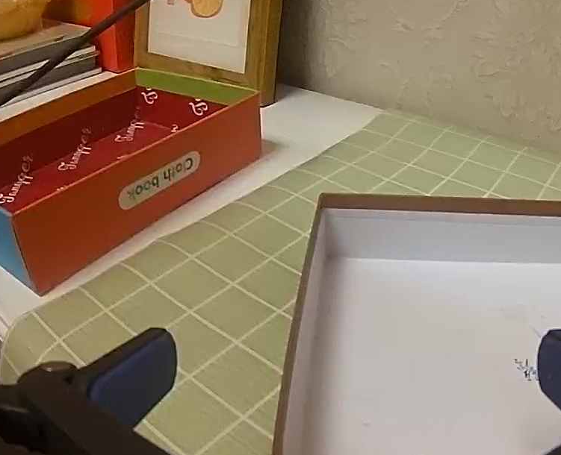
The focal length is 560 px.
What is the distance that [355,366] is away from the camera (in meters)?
0.271

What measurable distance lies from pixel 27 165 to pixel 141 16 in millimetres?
325

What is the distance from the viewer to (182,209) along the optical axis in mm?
413

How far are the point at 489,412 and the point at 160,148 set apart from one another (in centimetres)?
26.8

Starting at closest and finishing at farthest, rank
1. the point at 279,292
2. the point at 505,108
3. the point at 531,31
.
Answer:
the point at 279,292 → the point at 531,31 → the point at 505,108

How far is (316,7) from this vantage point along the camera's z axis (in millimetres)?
592

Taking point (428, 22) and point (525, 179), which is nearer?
point (525, 179)

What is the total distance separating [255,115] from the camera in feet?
1.489

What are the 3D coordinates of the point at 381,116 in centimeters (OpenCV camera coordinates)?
(9.8, -10.9, 53.2)

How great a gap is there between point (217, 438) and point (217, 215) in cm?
19.2

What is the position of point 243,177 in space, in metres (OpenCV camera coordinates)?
(-0.030, -0.041, 0.453)

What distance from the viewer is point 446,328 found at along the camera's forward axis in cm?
28.8

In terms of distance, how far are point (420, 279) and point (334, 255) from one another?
0.182 feet

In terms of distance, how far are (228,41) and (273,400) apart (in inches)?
17.69

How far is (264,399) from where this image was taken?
25.5 centimetres

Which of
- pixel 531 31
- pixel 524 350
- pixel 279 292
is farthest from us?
pixel 531 31

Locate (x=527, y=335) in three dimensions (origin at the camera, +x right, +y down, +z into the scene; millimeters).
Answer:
(131, 60, 275)

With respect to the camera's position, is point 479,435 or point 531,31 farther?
point 531,31

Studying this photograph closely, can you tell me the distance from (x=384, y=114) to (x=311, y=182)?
0.148m

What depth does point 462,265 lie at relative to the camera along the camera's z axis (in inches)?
13.07

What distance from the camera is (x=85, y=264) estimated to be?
353 mm

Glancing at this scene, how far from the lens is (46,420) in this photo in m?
0.082

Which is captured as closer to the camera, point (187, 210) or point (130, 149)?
point (187, 210)
